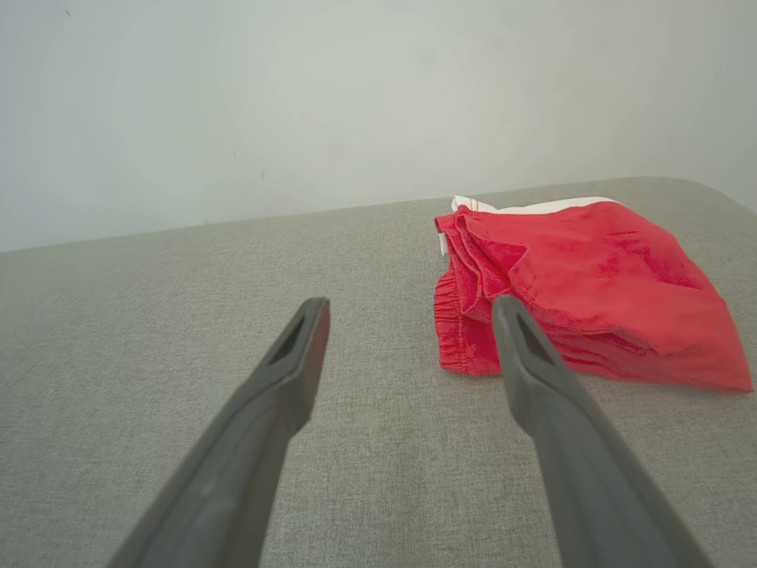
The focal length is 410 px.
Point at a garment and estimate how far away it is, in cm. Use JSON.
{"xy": [620, 298], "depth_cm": 21.4}
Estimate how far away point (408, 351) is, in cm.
25.4
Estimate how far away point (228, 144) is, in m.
0.589
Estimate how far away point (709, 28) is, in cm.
51.3
